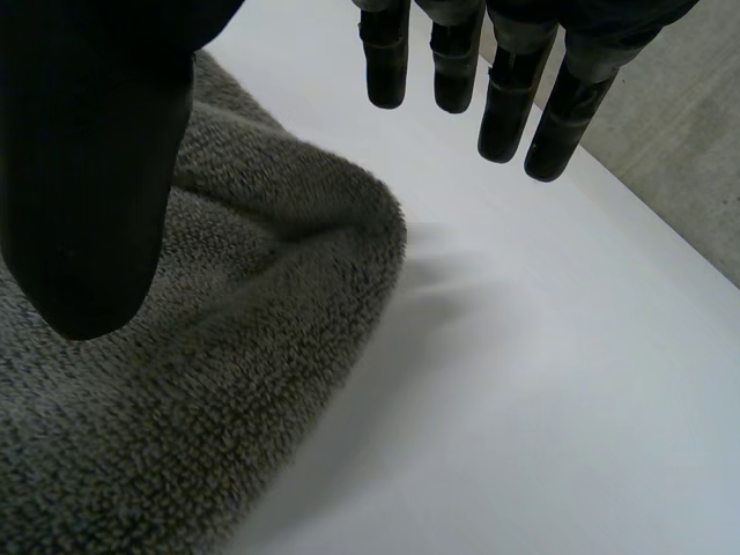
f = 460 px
* **pixel [517, 421] distance to camera:** 0.20 meters.
* **depth of pixel [622, 164]:** 0.58 meters.
* **estimated depth of pixel [591, 325]:** 0.29 meters.
* **nearer of pixel [396, 389] and pixel [409, 153]:** Pixel [396, 389].
* **pixel [611, 279] or pixel [471, 519] nearer camera:** Pixel [471, 519].
